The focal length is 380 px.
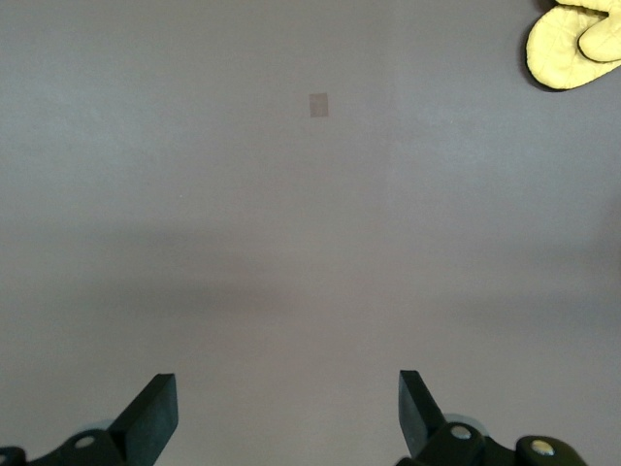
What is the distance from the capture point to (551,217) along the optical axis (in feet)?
1.676

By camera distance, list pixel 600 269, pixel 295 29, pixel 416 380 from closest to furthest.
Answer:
1. pixel 416 380
2. pixel 295 29
3. pixel 600 269

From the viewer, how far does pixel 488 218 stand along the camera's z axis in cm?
51.2

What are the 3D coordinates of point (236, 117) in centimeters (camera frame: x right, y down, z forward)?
(-10.2, -15.7, 49.4)

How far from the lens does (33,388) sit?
560mm

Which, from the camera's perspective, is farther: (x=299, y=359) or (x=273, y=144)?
(x=299, y=359)

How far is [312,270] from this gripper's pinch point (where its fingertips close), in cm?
36.2

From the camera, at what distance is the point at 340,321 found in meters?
0.538

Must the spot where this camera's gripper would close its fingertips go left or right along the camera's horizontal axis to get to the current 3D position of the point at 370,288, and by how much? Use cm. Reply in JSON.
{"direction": "right", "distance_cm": 9.0}

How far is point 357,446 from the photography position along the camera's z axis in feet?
1.870

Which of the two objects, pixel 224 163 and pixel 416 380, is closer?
pixel 416 380

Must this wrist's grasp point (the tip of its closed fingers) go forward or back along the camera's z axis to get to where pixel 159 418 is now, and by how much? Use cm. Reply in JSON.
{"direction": "back", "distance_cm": 3.0}

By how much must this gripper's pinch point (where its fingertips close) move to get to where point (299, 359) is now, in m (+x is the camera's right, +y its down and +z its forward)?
(-0.010, 0.116, 0.384)

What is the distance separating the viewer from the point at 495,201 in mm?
508

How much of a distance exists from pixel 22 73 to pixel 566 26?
0.694 meters

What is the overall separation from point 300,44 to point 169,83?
0.584ft

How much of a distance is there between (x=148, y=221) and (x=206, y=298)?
5.23 inches

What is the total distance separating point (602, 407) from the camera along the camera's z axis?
55.5 cm

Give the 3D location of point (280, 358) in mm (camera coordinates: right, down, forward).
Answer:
(-48, 177, 548)

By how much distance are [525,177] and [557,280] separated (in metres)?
0.154

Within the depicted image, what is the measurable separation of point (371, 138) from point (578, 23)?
28.6 cm

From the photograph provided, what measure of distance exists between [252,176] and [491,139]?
0.321 m

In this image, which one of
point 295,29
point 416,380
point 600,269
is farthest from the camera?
point 600,269

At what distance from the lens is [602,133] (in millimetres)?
492

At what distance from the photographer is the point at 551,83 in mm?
468

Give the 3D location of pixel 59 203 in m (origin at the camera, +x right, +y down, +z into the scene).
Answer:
(-0.351, -0.047, 0.515)

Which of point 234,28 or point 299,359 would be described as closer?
point 234,28
